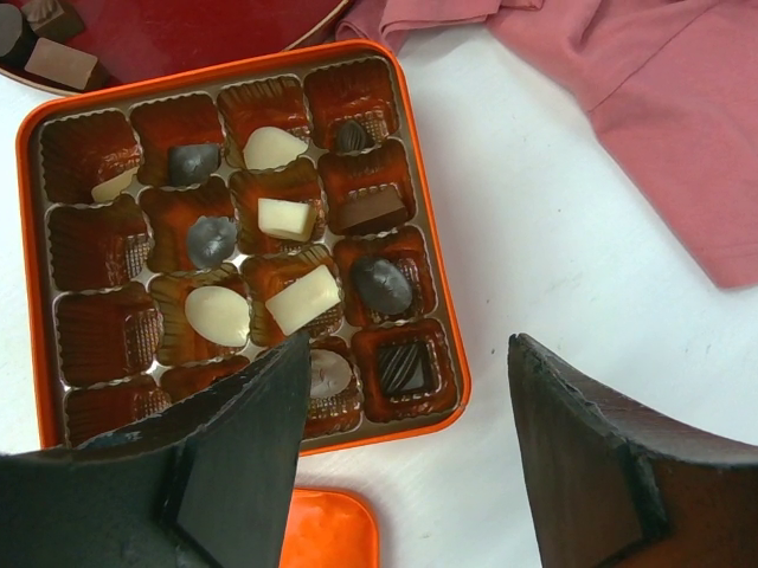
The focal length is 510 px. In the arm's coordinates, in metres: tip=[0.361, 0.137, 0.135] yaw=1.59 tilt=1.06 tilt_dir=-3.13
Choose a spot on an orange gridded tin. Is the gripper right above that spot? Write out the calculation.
Orange gridded tin: at (124, 360)
Spot straight below the gripper: (408, 356)
Gap right in the picture ~ -0.149 m
Gap up in the picture ~ -0.001 m
Picture right, in the arm's axes = (cos(yaw), sin(yaw)) = (cos(1.59), sin(1.59)) = (-0.019, 1.000)
Picture up, in the arm's axes = (-sin(yaw), cos(yaw)) = (-1.000, -0.019)
Move = gap right * picture right + gap up * picture up = -0.149 * (-0.019, 1.000) + (-0.001) * (-1.000, -0.019) = (0.004, -0.149) m
New position = tip + move = (0.361, 0.137) + (0.004, -0.149) = (0.365, -0.012) m
Distance to move = sqrt(0.004**2 + (-0.149)**2) = 0.149 m
Lined up (within 0.02 m)? 0.149 >= 0.02, so no
